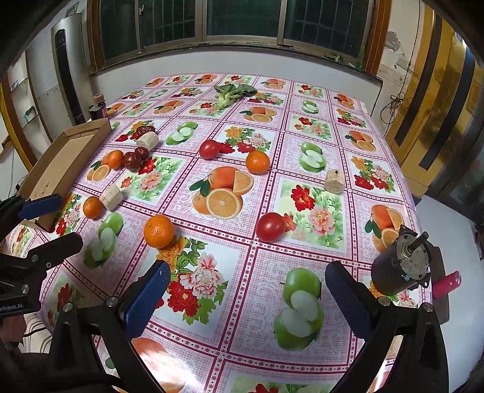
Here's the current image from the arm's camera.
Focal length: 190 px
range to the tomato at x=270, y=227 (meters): 0.190
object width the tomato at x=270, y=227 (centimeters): 3.3
